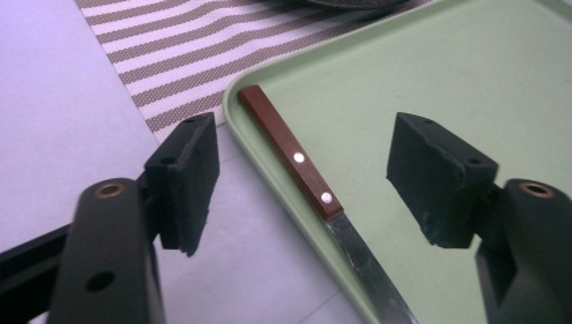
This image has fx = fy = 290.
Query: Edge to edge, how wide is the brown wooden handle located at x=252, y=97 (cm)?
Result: Roughly 1.4 cm
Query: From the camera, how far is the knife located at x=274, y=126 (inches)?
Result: Roughly 7.0 in
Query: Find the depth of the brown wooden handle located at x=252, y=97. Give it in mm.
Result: Roughly 187 mm
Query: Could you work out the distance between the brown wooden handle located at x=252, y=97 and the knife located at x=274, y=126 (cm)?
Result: Roughly 2.6 cm
